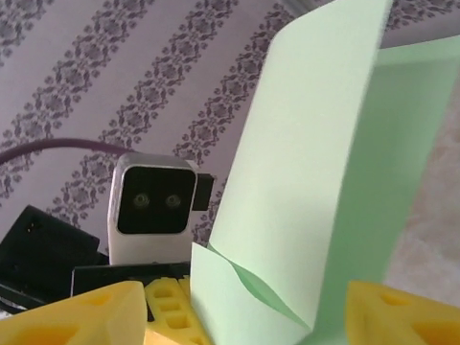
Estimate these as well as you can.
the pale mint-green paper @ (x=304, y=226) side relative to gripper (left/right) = Right
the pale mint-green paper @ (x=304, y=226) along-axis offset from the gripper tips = 2.2 centimetres
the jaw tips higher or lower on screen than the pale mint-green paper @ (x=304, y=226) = Lower
